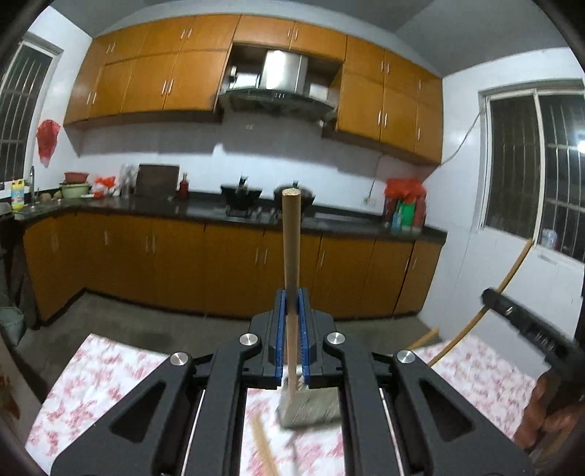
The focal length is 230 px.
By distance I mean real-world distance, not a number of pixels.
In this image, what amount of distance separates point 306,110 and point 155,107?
3.858 feet

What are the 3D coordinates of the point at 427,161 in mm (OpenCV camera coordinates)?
(1310, -738, 1806)

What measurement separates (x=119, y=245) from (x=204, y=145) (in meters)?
1.081

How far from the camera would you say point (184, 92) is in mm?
1269

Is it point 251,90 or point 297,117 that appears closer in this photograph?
point 251,90

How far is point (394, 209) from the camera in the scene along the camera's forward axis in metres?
2.022

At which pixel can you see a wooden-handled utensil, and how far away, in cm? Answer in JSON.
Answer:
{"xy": [291, 242], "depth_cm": 9.6}

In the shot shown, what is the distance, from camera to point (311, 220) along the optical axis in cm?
169.4

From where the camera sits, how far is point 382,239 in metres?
1.592

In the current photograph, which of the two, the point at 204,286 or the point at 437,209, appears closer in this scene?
the point at 204,286

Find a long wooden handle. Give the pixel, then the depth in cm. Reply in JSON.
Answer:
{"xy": [473, 323], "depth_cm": 18.0}

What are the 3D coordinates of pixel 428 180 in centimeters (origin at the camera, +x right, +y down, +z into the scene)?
(139.8, -58.7, 195.1)

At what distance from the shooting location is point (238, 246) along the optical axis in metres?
1.422

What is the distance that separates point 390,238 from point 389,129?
0.909 m

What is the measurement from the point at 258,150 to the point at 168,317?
5.036ft

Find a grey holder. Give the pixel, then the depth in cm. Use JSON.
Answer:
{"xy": [311, 406], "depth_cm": 27.6}

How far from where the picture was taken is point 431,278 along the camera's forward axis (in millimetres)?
1796

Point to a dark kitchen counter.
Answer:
(205, 209)

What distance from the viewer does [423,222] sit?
2001mm

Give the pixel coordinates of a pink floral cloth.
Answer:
(110, 370)

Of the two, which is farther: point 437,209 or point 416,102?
point 437,209

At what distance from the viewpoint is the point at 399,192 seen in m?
1.930
